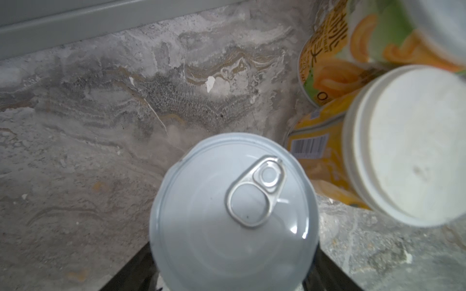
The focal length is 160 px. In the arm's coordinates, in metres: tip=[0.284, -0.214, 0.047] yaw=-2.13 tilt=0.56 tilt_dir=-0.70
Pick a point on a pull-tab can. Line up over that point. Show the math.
Pull-tab can: pixel (233, 214)
Spot straight below the gripper: (226, 244)
Offset right in the image ≈ 0.001 m
Offset up in the image ≈ 0.022 m
Image right, in the arm's axes = (cos(yaw), sin(yaw)) = (cos(-2.13), sin(-2.13)) = (-0.531, -0.848)
Image up, in the arm's axes = (-sin(yaw), cos(yaw)) = (0.848, -0.531)
Move = offset right * image right + offset up * image up = 0.001 * (-0.531, -0.848) + 0.022 * (0.848, -0.531) = (0.018, -0.013) m
Target = tip + move = (0.284, -0.214) + (0.018, -0.013) = (0.302, -0.227) m
Length of the move = sqrt(0.018^2 + (-0.013)^2) = 0.022 m
Lined up already (within 0.02 m)? 0.022 >= 0.02, so no
